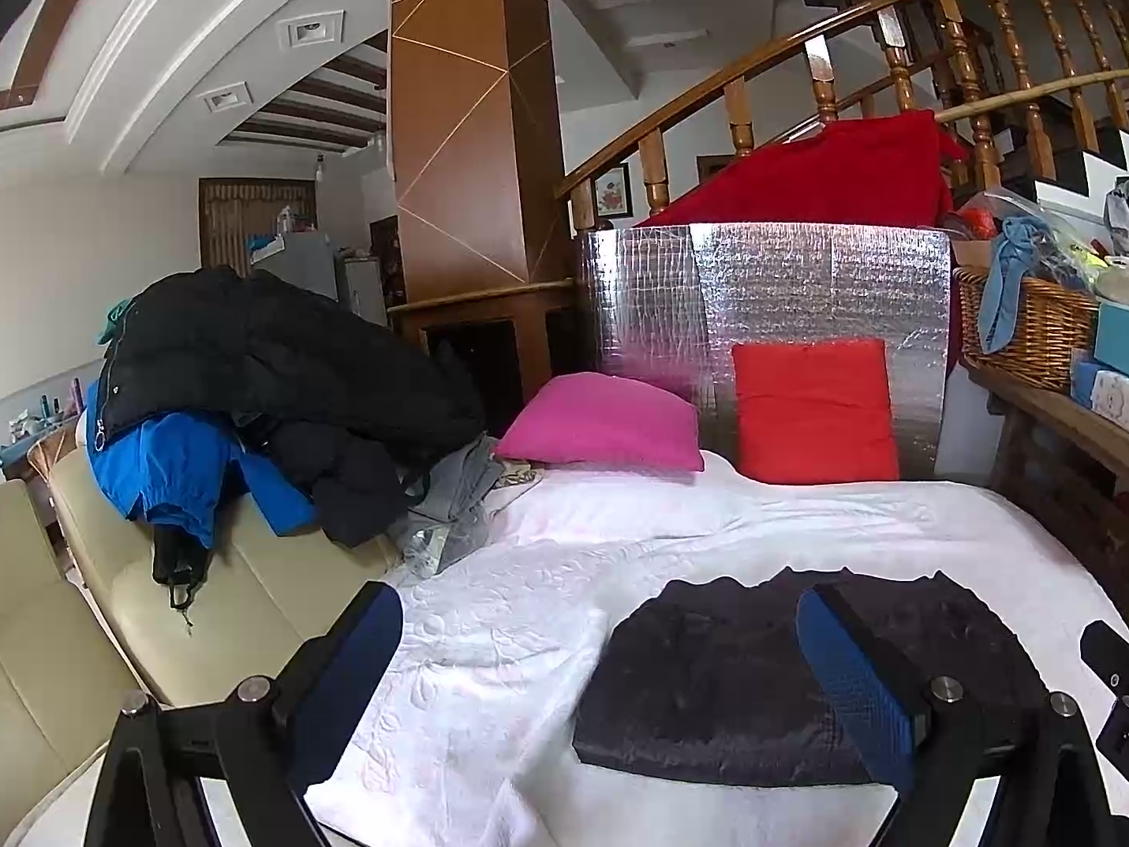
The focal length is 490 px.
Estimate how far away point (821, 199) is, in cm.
100.7
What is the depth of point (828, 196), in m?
0.999
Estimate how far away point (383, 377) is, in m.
0.797
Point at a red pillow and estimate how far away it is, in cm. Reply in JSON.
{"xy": [816, 412], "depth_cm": 106.2}
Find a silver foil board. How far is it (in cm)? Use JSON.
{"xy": [796, 286], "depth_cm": 110.8}
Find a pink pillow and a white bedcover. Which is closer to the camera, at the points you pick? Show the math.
Pink pillow: at (607, 424), depth ≈ 90.6 cm
White bedcover: at (520, 617), depth ≈ 66.2 cm
Comparison: 66.2 < 90.6
Closer: white bedcover
